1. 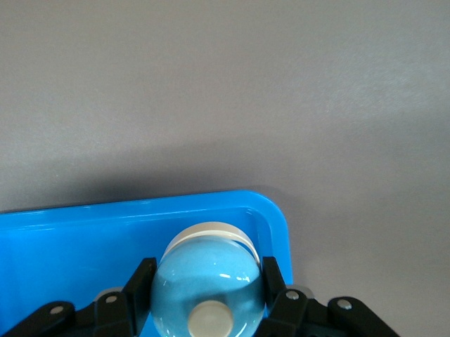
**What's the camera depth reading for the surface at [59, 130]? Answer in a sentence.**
The camera depth at the surface at [59, 130] is 25.6 cm.

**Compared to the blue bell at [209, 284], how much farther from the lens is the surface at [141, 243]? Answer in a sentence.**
The offset in depth of the surface at [141, 243] relative to the blue bell at [209, 284] is 14.1 cm.

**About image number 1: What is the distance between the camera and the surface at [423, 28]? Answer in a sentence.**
The depth of the surface at [423, 28] is 22.2 cm.

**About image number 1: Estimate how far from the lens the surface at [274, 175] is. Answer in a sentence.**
From the lens, the surface at [274, 175] is about 24.4 cm away.

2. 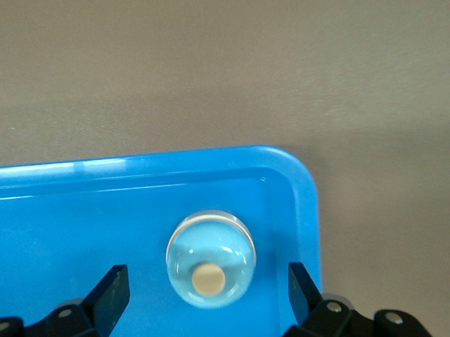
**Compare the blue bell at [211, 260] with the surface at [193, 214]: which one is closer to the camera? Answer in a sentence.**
Between the blue bell at [211, 260] and the surface at [193, 214], the one closer to the camera is the blue bell at [211, 260].

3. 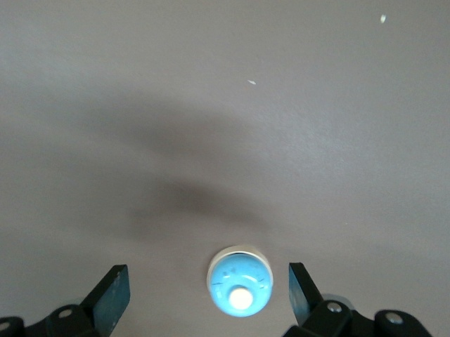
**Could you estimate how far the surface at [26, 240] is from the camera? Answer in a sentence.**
The depth of the surface at [26, 240] is 27.6 cm.

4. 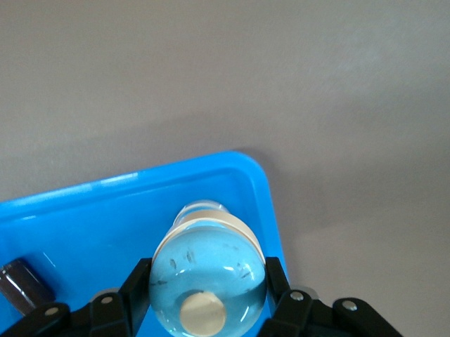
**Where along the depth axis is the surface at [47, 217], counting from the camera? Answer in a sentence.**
The surface at [47, 217] is at a depth of 28.5 cm.

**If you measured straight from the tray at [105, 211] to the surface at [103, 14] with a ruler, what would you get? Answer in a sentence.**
A straight line from the tray at [105, 211] to the surface at [103, 14] would be 19.3 cm long.

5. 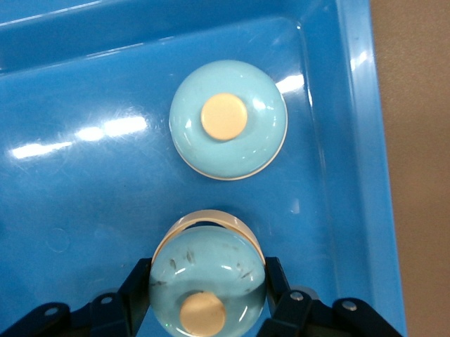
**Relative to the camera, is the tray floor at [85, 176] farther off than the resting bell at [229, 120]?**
Yes

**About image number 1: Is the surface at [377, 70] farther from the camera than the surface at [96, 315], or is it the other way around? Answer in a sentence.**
Of the two, the surface at [377, 70] and the surface at [96, 315], the farther is the surface at [377, 70].

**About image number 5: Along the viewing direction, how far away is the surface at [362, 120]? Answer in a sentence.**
Seen from the camera, the surface at [362, 120] lies at a depth of 12.5 cm.

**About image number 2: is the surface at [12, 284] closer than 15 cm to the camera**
No

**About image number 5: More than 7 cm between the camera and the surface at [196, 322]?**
Yes

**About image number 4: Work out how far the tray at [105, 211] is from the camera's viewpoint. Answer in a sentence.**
The tray at [105, 211] has a depth from the camera of 28.2 cm.

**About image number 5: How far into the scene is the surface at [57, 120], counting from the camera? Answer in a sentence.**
By my estimate, the surface at [57, 120] is 16.7 cm from the camera.

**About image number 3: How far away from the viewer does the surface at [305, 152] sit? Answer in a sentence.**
Measured from the camera, the surface at [305, 152] is 25.7 cm away.

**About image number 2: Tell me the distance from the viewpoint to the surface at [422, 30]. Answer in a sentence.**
Along the camera's viewing axis, the surface at [422, 30] is 18.8 cm out.

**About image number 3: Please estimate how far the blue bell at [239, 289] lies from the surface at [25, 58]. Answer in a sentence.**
distance from the blue bell at [239, 289] to the surface at [25, 58] is roughly 28.9 cm

